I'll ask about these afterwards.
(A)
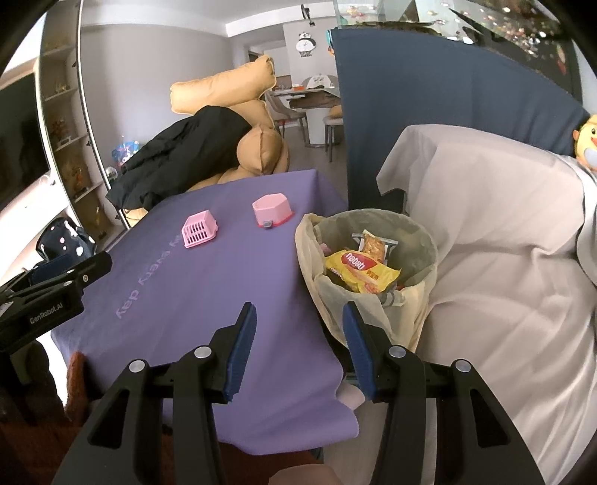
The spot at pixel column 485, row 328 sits 24.0 centimeters from the camera.
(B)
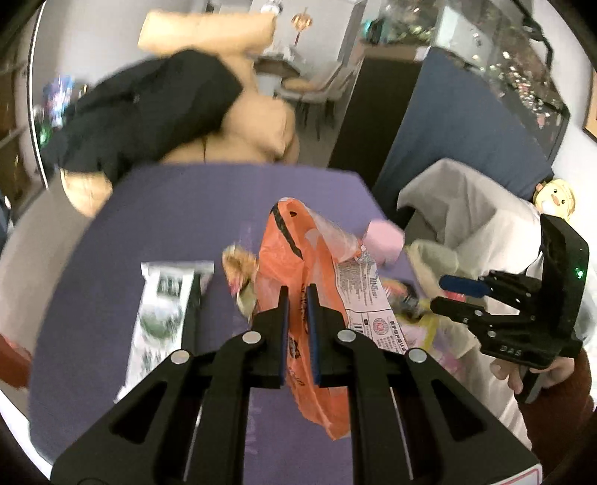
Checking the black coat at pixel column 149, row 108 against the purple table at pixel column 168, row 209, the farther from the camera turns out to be the black coat.
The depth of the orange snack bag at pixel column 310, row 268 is 11.8 centimeters.
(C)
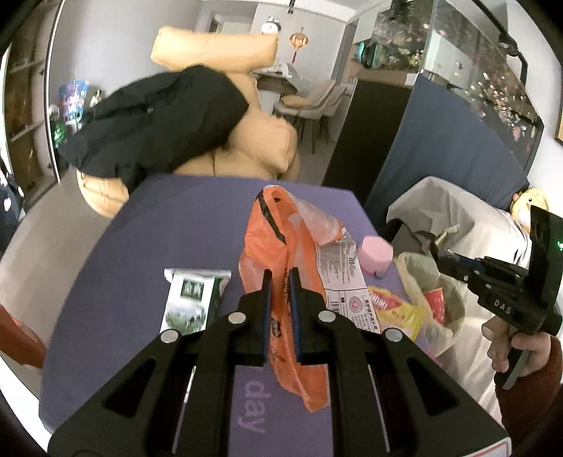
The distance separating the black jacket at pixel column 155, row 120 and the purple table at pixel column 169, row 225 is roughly 40.0 centimeters.
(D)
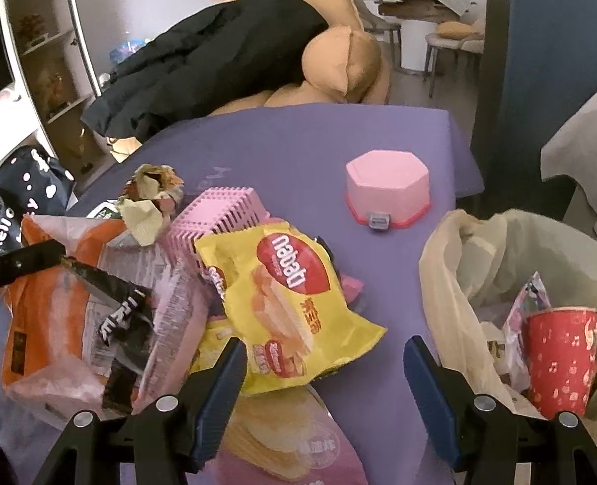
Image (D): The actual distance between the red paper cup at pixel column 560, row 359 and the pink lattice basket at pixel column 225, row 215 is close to 25.9 centimeters.
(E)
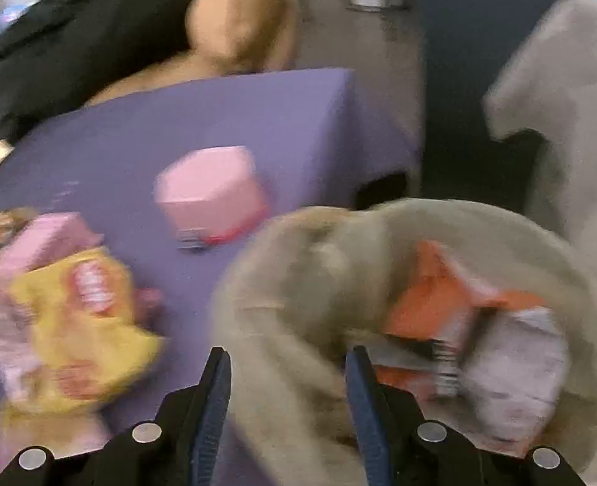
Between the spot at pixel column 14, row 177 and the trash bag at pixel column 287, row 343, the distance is 47.0 centimeters.
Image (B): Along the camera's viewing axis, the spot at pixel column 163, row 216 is 31.3 centimeters out.
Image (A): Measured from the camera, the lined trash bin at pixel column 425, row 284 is 25.8 centimeters away.
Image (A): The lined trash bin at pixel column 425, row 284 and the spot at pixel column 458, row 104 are 50.7 centimeters apart.
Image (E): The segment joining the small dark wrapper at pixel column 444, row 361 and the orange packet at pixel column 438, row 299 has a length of 4.9 centimeters.
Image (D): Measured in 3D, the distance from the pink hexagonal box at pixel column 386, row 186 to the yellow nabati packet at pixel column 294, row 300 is 10.4 centimeters.
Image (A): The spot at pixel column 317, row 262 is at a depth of 29.4 centimeters.
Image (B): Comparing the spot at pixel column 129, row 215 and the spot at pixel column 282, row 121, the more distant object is the spot at pixel column 282, row 121.
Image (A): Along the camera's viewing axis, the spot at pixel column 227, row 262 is 32.4 centimeters out.
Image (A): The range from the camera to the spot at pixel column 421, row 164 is 36.8 centimeters.
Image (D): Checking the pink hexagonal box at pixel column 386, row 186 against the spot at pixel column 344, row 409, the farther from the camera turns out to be the pink hexagonal box at pixel column 386, row 186.
